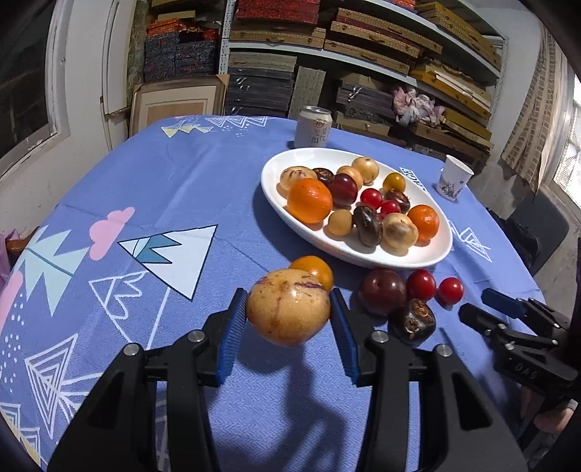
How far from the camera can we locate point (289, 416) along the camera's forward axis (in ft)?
0.36

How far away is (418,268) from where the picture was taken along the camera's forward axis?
0.571 feet

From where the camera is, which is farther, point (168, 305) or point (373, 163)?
point (373, 163)

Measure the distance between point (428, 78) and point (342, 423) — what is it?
1.55 m

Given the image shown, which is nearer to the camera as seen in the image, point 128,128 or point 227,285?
point 227,285

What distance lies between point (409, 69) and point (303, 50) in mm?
643

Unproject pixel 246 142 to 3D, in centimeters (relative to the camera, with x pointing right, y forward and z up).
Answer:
(-8.1, 41.4, 19.5)

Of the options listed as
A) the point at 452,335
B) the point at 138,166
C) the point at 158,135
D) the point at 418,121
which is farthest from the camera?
the point at 418,121

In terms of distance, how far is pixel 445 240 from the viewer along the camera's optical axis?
223 millimetres

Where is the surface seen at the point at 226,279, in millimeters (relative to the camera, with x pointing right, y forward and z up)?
(-52, 184, -34)

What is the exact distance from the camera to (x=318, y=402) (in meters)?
0.12

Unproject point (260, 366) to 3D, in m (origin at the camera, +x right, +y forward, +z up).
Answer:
(-0.018, 0.135, -0.088)

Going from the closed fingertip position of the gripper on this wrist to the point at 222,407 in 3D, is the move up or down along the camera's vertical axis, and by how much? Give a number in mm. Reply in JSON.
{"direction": "down", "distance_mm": 73}

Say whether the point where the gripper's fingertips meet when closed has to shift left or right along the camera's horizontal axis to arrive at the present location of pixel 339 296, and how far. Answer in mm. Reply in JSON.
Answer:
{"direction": "right", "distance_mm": 27}

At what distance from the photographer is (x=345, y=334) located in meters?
0.08

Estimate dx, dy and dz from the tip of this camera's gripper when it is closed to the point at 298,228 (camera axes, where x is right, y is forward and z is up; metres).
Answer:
(0.010, 0.060, 0.044)

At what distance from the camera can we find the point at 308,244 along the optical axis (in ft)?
0.75

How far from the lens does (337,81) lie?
3.584 ft

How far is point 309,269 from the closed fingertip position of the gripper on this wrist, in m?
0.04

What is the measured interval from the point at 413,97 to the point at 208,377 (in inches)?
61.47

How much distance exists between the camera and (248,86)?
1.09m

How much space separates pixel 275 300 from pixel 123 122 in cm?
163.5

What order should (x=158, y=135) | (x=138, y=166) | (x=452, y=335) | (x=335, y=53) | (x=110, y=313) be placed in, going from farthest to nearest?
(x=335, y=53), (x=158, y=135), (x=138, y=166), (x=452, y=335), (x=110, y=313)

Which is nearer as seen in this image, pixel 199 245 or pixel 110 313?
pixel 110 313

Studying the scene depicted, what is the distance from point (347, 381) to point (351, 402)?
0.02m

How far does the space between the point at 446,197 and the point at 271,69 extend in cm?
117.7

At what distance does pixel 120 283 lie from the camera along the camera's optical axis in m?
0.16
